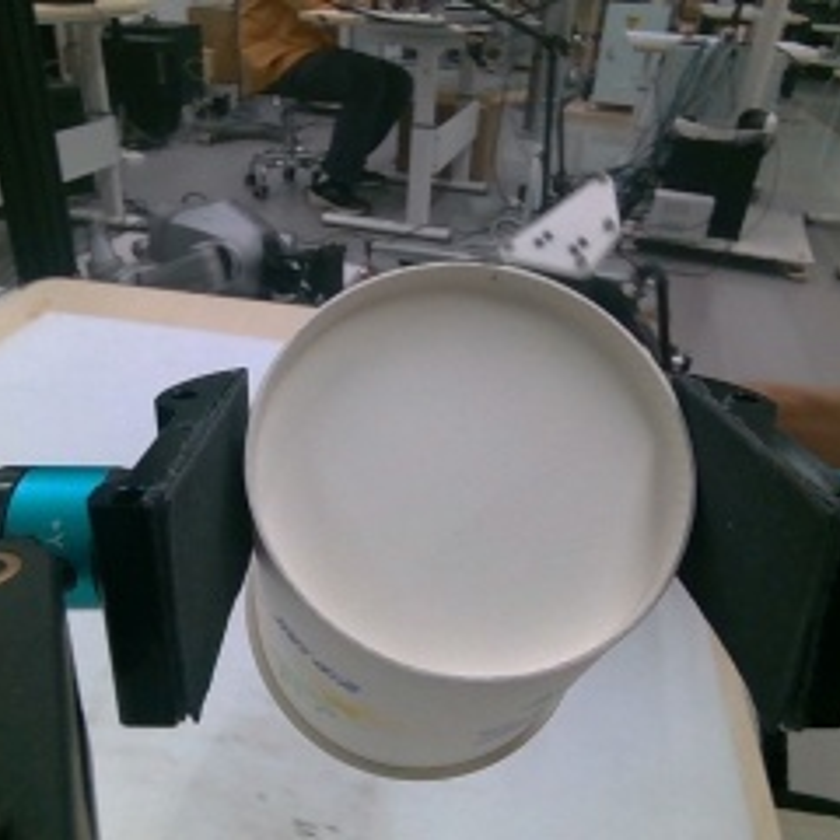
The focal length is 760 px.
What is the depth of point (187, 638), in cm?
7.8
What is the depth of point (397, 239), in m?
2.697
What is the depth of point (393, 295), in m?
0.096
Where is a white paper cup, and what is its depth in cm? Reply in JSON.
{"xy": [467, 453], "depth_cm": 9.2}
